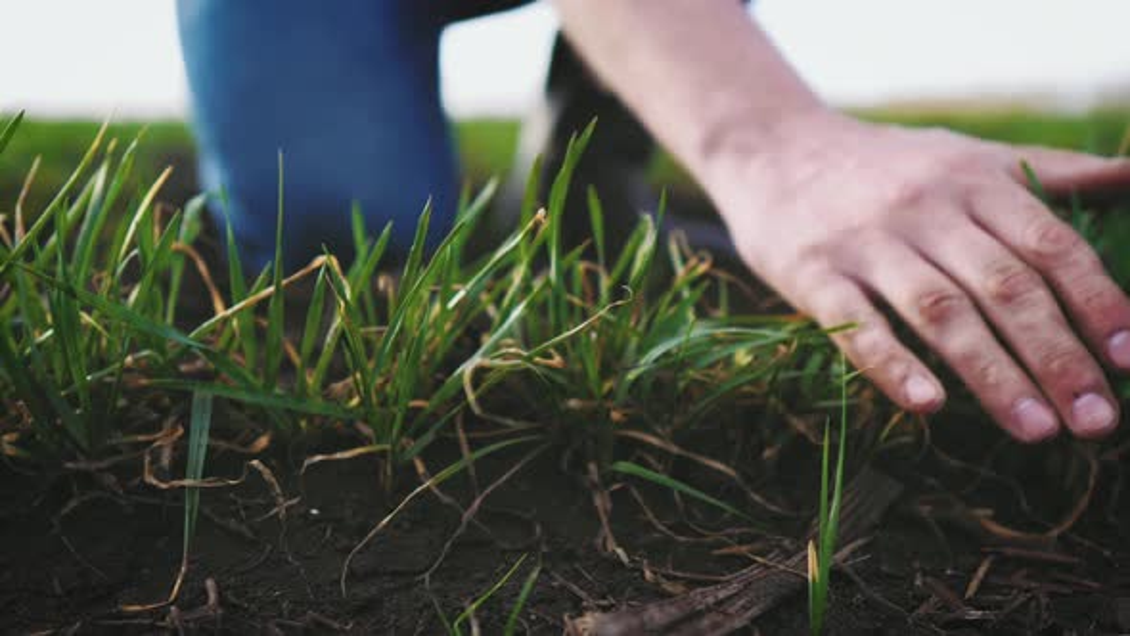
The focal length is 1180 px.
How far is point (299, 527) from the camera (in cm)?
40.4
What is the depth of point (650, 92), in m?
0.563
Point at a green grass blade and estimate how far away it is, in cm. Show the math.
Location: (196, 458)
Opposite edges: (186, 556), (203, 391)
Size in the image = sqrt((203 - 186)**2 + (556 - 391)**2) = 166 px
Actual size ~ 5.5 cm
Depth = focal length * actual size / size in the image = 1180 * 5.5 / 166 = 39.1 cm
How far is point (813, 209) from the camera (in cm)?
51.7
